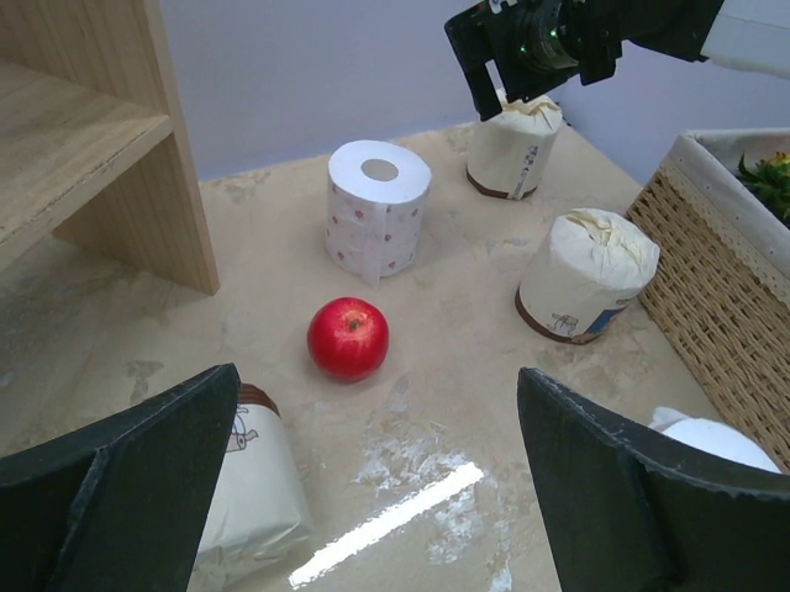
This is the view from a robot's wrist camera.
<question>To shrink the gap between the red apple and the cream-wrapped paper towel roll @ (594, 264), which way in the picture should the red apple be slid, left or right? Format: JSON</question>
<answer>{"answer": "right"}</answer>
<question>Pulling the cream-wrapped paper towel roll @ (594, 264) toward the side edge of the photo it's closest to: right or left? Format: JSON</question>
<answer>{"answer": "right"}</answer>
